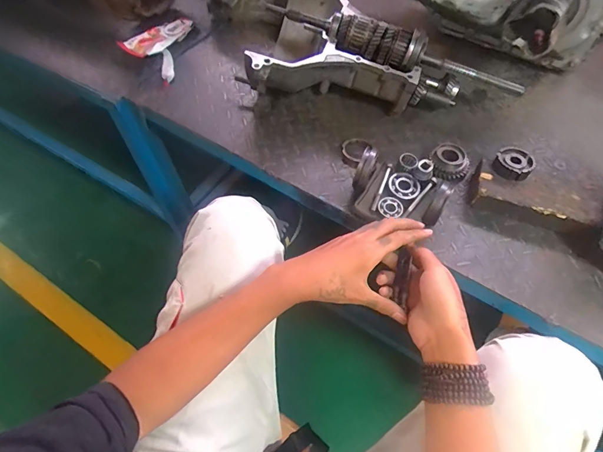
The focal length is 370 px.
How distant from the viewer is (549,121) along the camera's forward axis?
2.476 ft

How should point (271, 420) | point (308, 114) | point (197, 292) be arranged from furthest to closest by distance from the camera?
point (308, 114) > point (271, 420) > point (197, 292)

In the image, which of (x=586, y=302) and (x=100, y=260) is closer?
(x=586, y=302)

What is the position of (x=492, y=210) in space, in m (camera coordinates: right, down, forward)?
(0.316, -0.026, 0.610)

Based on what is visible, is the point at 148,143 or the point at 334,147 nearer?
the point at 334,147

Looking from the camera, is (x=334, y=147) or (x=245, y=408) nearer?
(x=245, y=408)

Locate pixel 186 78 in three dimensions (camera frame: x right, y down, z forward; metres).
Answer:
(-0.261, -0.335, 0.836)

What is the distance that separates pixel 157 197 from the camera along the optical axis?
125.2 centimetres

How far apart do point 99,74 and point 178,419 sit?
2.328ft

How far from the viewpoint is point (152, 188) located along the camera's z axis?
119.7cm

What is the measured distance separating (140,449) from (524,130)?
2.743 feet

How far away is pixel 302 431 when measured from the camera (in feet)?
2.194

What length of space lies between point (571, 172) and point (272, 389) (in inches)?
25.44

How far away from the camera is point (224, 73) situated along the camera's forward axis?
83.6cm

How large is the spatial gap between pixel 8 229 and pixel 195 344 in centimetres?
139.0

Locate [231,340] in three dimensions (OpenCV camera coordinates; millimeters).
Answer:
(-80, 131, 421)

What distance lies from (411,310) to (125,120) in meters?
0.766

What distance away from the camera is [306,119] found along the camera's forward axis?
29.56 inches

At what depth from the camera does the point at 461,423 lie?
1.197 feet

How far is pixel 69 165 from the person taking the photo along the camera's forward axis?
1.249 metres

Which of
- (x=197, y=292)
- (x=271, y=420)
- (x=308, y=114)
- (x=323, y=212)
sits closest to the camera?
(x=197, y=292)

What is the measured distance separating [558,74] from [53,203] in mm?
1623

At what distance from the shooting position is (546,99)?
78.2 centimetres
